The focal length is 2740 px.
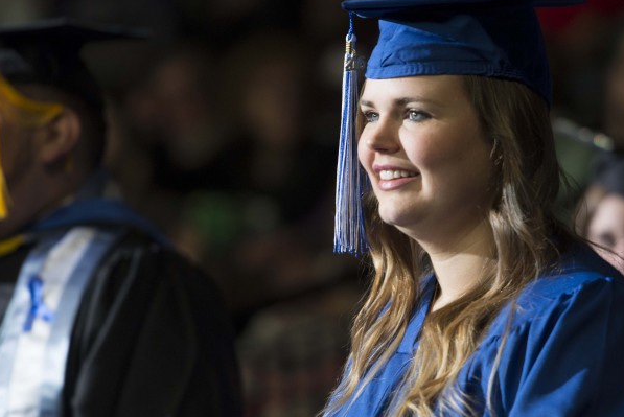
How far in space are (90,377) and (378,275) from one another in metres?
1.26

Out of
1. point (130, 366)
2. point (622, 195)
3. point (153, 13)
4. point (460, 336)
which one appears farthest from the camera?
point (153, 13)

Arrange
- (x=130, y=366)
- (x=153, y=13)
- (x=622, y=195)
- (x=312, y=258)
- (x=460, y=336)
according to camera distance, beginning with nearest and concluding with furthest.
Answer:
1. (x=460, y=336)
2. (x=130, y=366)
3. (x=622, y=195)
4. (x=312, y=258)
5. (x=153, y=13)

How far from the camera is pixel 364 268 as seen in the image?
5.47m

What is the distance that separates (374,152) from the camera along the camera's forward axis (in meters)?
4.17

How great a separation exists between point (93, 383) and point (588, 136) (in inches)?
71.0

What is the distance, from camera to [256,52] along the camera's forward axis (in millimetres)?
12773

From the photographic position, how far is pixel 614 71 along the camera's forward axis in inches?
401

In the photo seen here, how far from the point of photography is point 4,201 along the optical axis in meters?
6.26

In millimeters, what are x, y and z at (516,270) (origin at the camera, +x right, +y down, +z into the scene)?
(302, 91, 4035)

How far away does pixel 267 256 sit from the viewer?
11566 millimetres

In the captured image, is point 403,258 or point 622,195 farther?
point 622,195

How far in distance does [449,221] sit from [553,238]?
160 mm

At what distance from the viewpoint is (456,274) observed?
4235mm

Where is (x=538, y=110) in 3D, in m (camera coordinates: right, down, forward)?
(0.35, -0.15, 4.18)

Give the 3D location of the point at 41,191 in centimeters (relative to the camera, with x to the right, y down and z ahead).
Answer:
(-64, -4, 646)

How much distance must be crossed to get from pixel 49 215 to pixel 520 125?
252 cm

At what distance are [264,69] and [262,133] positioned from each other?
0.32m

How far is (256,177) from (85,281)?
6.13 meters

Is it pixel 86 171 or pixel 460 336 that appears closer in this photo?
pixel 460 336

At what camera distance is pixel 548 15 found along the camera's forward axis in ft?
39.1

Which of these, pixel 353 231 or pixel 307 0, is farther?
pixel 307 0

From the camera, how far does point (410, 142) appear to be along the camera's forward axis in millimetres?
4092
